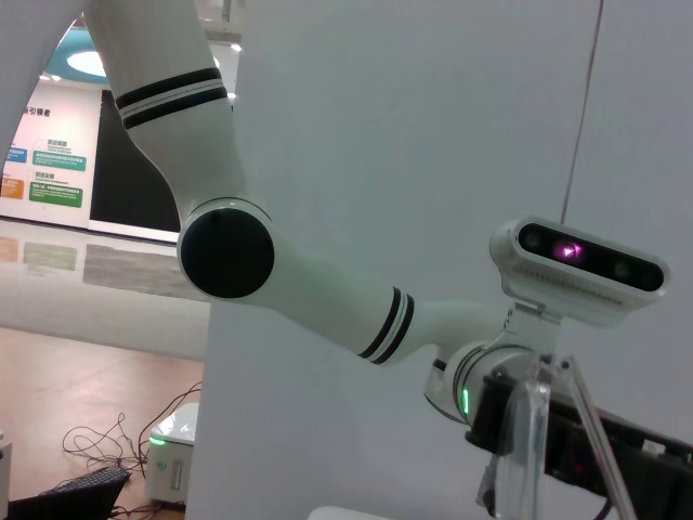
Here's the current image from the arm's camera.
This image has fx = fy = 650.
pixel (596, 150) distance from lens (millimeters): 693
pixel (52, 442) z distance from camera (millimeters): 2348
pixel (3, 115) camera distance (millimeters): 302
pixel (399, 190) camera distance (millimeters): 723
camera range gap pixel (99, 291) over pixel (319, 23) (millimeters): 2625
Euclidean distance pixel (3, 115) to pixel (576, 30) (millimeters): 573
pixel (576, 30) distance from viewpoint (millimeters): 684
